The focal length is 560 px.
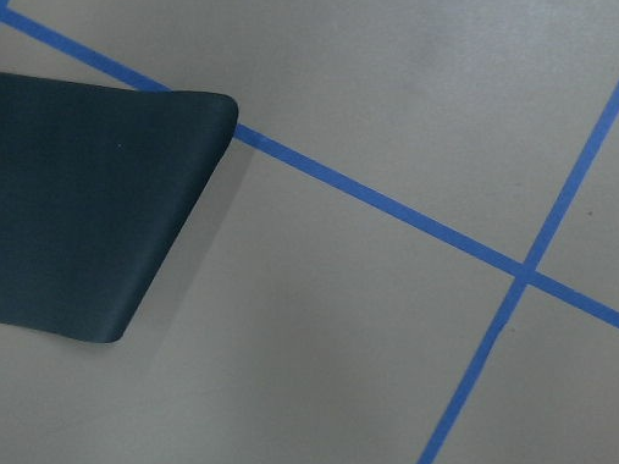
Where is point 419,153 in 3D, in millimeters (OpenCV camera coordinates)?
(77, -55, 393)

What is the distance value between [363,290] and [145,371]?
17.1 centimetres

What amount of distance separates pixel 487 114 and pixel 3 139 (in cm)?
33.4

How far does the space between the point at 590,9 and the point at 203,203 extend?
0.299m

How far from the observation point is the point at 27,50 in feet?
1.292

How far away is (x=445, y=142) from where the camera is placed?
0.391 m

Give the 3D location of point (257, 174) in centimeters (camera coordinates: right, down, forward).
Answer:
(-3.7, -4.1, 39.8)

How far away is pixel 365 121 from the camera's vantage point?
1.283ft

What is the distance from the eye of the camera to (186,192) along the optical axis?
39.4 cm

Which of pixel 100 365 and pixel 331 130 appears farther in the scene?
pixel 100 365

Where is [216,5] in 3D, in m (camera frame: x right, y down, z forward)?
(-0.063, -0.155, 0.385)

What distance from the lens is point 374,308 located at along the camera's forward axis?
40.7 cm

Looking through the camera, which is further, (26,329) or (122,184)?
(26,329)

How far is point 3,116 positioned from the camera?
0.391m

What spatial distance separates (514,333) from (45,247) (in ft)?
1.114

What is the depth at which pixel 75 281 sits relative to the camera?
0.403 metres

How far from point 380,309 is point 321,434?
10.4 cm

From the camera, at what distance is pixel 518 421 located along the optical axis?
0.414m

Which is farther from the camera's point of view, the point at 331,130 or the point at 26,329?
the point at 26,329

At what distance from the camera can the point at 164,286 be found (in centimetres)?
41.0

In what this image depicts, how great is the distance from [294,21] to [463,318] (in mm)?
241
